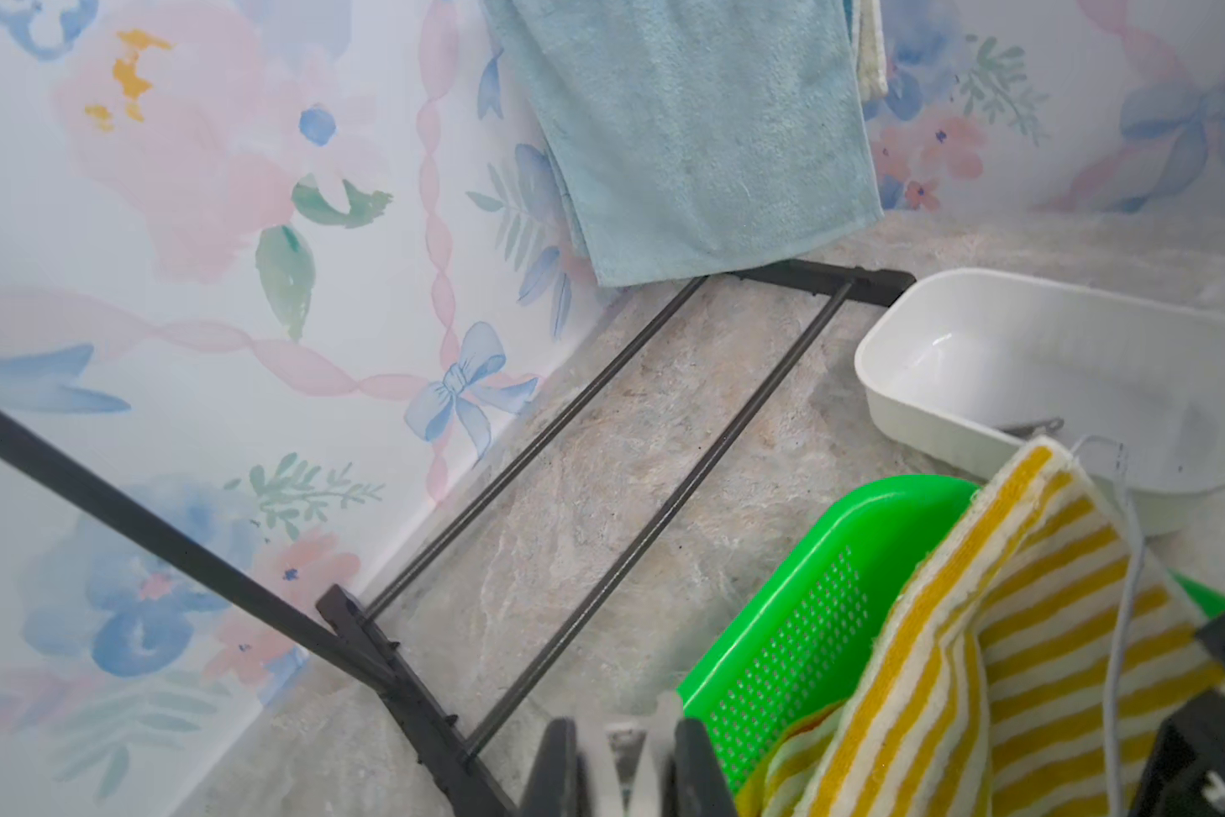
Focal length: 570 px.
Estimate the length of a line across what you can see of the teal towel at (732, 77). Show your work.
Actual size ≈ 28.6 cm
Endpoints: (535, 111), (852, 58)
Size in pixels = sqrt((852 - 535)^2 + (111 - 58)^2) = 321 px
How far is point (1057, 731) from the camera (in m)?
0.28
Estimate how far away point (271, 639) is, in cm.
53.1
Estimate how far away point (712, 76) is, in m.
0.46
